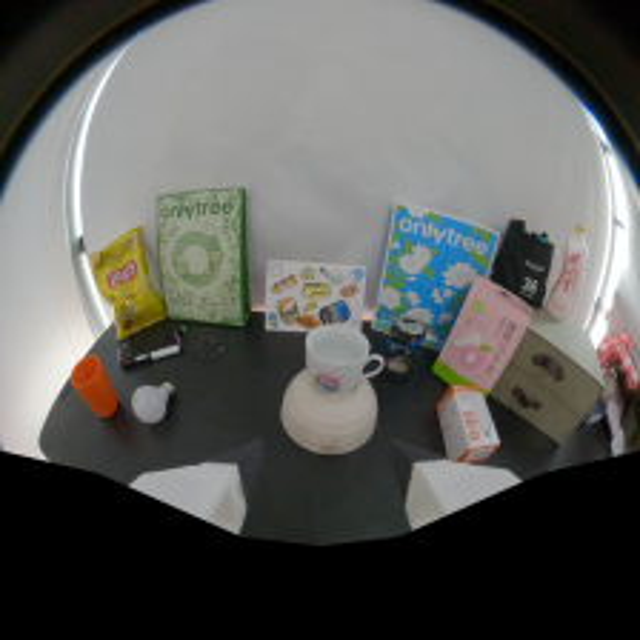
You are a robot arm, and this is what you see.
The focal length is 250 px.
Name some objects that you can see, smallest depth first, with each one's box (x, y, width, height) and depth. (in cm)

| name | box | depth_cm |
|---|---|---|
| white orange box | [437, 386, 63, 77] | 27.9 |
| white light bulb | [131, 383, 43, 40] | 28.1 |
| white bowl | [280, 369, 97, 85] | 29.5 |
| white cup | [306, 326, 80, 68] | 32.9 |
| pink green package | [431, 274, 103, 120] | 36.4 |
| yellow chip bag | [89, 226, 77, 114] | 41.6 |
| blue floral box | [371, 200, 129, 151] | 42.3 |
| green onlytree box | [157, 186, 94, 140] | 43.0 |

